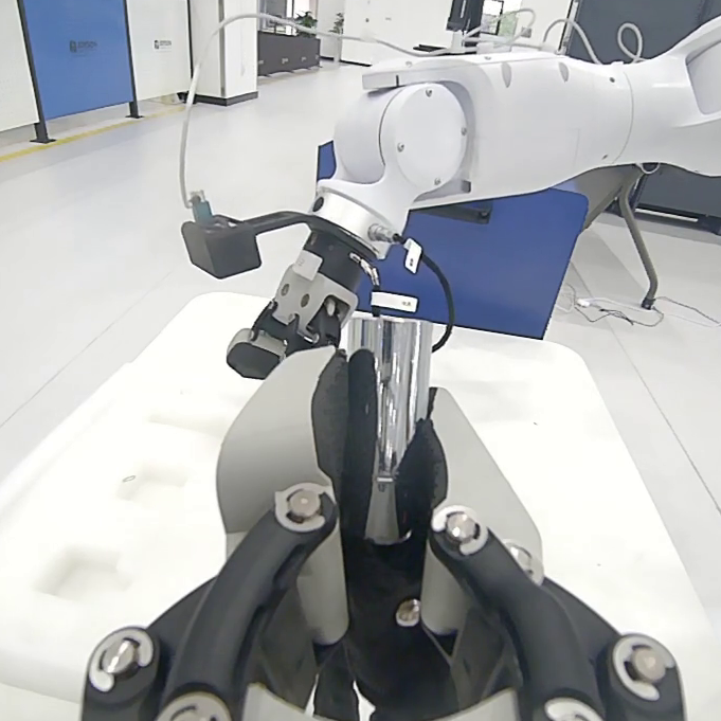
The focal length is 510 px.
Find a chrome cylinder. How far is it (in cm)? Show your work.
Location: (396, 342)
Edge pixels: (388, 317), (388, 543)
Size in the image = 543 - 317 = 226 px
Physical size ~ 5.3 cm
Distance = focal length * physical size / size in the image = 510 * 5.3 / 226 = 12.0 cm
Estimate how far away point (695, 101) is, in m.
0.425
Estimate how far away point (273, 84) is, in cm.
685.1
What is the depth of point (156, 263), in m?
2.255
